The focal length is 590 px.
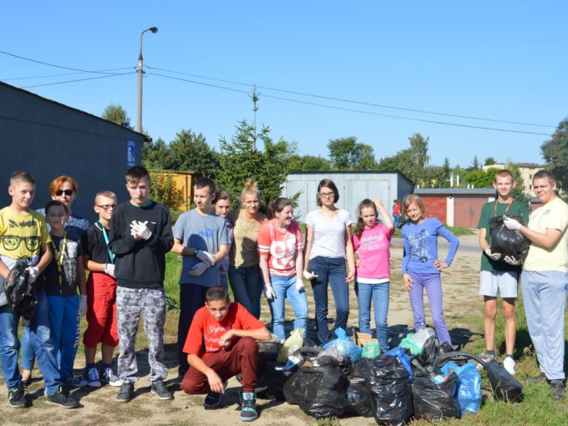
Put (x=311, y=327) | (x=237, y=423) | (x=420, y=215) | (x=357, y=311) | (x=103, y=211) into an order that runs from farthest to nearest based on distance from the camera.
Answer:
(x=357, y=311) → (x=311, y=327) → (x=420, y=215) → (x=103, y=211) → (x=237, y=423)

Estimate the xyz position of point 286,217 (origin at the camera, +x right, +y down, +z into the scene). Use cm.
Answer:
(2, 5, 613)

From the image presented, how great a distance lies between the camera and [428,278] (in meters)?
6.44

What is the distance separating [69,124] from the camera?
14.6 meters

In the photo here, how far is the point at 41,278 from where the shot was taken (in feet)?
16.4

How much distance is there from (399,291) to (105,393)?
25.0 ft

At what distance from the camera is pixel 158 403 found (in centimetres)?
504

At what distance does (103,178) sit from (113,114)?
34.0 meters

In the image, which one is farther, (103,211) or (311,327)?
(311,327)

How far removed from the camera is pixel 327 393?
4668 millimetres

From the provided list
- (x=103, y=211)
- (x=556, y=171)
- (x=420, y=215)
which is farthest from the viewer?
(x=556, y=171)

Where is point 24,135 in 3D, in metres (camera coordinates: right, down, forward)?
(-5.72, -1.70, 12.85)

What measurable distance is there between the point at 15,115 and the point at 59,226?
8.44 m

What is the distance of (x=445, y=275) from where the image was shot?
14.5m

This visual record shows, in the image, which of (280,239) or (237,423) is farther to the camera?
(280,239)

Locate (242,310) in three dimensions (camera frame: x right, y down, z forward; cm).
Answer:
(-36, 84, 504)

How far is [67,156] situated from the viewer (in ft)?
47.6

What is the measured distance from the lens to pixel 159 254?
5.16 metres

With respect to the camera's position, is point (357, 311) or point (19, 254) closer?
point (19, 254)

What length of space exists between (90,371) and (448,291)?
26.8 ft

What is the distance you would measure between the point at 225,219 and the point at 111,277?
122 centimetres

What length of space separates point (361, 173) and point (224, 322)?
29800 mm

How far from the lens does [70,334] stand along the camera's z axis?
533 cm
